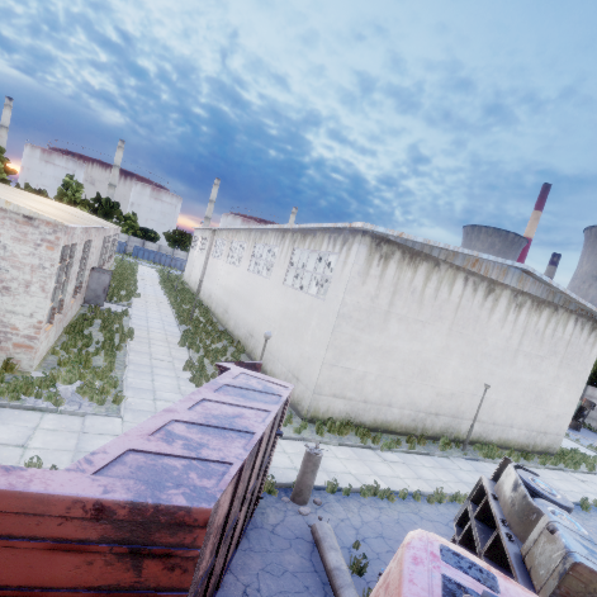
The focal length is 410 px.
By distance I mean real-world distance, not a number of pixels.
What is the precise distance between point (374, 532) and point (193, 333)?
1785cm

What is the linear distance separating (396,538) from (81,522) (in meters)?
8.59

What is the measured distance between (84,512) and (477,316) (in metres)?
18.1

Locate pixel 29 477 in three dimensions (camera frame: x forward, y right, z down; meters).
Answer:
(3.56, -2.42, 1.62)

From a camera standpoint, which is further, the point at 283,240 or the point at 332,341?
the point at 283,240

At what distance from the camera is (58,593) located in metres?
3.54

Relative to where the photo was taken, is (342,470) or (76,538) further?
(342,470)

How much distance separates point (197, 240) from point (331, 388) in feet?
154

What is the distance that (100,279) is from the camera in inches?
1034

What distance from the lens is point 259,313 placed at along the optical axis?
81.3 ft

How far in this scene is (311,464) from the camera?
9899mm

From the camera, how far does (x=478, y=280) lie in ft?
59.4

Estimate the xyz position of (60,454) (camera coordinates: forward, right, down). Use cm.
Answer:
(932, -559, 369)

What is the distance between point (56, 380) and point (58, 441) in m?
3.76

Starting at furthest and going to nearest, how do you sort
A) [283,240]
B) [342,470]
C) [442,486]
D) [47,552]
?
[283,240] > [442,486] > [342,470] > [47,552]

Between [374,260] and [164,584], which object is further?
[374,260]

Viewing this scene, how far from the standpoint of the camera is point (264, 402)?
7.44 meters

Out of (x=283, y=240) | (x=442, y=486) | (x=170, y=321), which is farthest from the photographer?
(x=170, y=321)

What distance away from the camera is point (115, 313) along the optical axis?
2428cm

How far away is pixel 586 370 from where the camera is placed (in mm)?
21902

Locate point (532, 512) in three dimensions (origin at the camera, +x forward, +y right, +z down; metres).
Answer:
(6.94, 4.26, 3.90)

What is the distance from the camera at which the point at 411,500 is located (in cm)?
1198

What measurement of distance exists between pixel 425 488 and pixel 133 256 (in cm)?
7414
